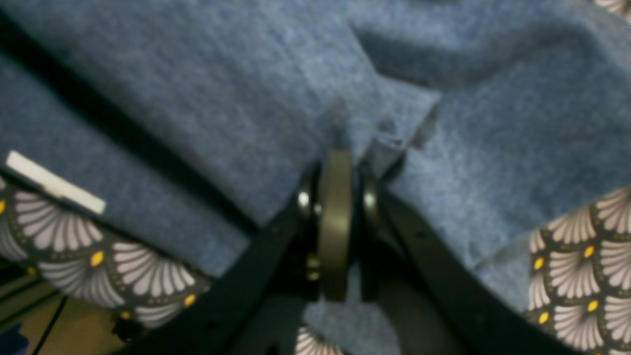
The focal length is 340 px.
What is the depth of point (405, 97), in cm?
12.0
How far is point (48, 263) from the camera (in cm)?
13.2
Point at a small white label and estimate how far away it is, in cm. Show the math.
Location: (59, 188)
Opposite edges: (7, 158), (103, 212)
Size in pixels = sqrt((103 - 7)**2 + (212 - 158)**2) = 110 px
Physical size ~ 3.9 cm
Distance from the camera = focal length * physical size / size in pixels = 340 * 3.9 / 110 = 12.1 cm
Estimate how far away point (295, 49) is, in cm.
10.5
